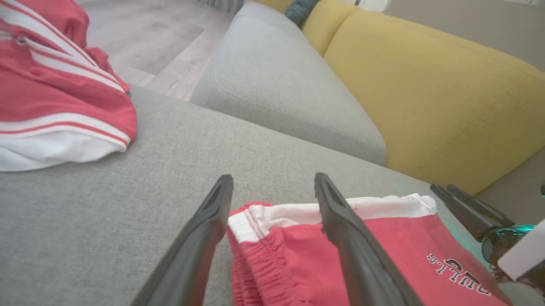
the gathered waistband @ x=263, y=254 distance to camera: 139 millimeters
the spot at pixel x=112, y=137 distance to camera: 174 millimeters
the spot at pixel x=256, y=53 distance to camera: 656 millimeters
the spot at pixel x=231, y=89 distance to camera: 466 millimeters
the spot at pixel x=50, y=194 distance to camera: 137 millimeters
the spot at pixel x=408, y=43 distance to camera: 732 millimeters
